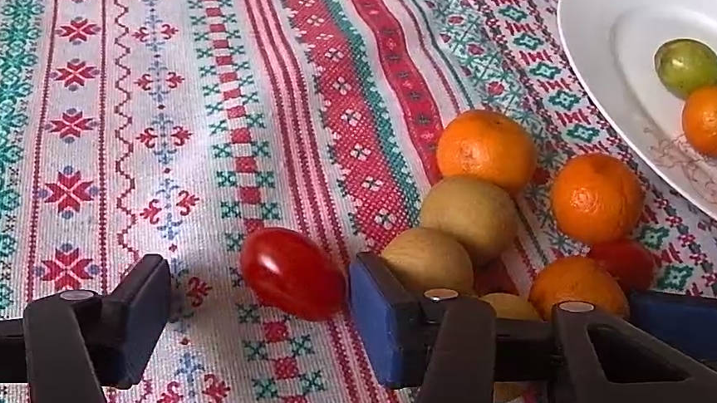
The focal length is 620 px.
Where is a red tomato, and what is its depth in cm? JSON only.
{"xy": [289, 274], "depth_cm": 15.9}
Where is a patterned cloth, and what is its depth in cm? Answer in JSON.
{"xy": [169, 61], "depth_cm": 23.7}
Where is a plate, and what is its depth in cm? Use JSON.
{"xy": [617, 12], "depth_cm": 27.9}
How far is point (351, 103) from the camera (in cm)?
22.6
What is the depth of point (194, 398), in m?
0.144
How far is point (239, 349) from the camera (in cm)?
15.5
